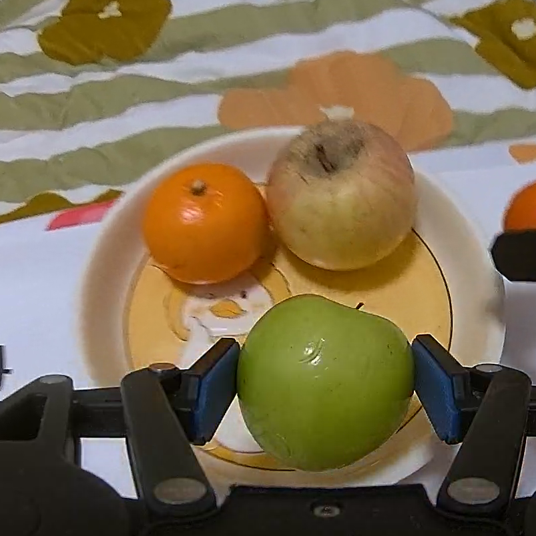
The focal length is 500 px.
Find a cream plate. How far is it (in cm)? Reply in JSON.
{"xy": [101, 280], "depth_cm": 22.4}
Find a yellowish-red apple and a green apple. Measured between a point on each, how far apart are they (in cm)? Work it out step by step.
Yellowish-red apple: at (341, 199), depth: about 20.9 cm
Green apple: at (326, 380), depth: about 12.1 cm
Difference in the image plane: about 5.1 cm
Depth difference = 20.9 - 12.1 = 8.8 cm
Distance = sqrt(difference in the image plane^2 + depth difference^2) = sqrt(5.1^2 + 8.8^2) = 10.2 cm
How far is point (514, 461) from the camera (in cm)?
6.8
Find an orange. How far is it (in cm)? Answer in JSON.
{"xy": [204, 231], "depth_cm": 22.0}
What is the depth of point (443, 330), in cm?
23.2
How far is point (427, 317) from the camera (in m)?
0.237
